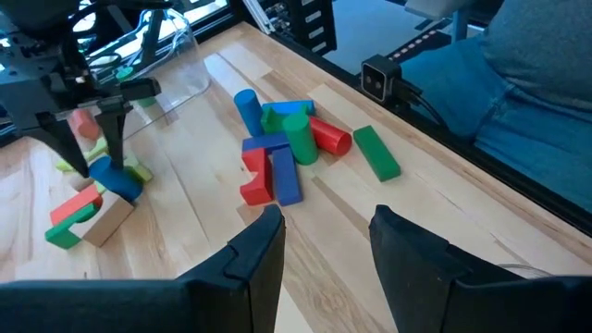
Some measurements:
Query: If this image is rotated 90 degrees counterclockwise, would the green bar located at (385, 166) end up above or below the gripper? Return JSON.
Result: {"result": "above"}
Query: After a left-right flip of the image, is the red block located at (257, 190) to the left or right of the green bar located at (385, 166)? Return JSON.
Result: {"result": "right"}
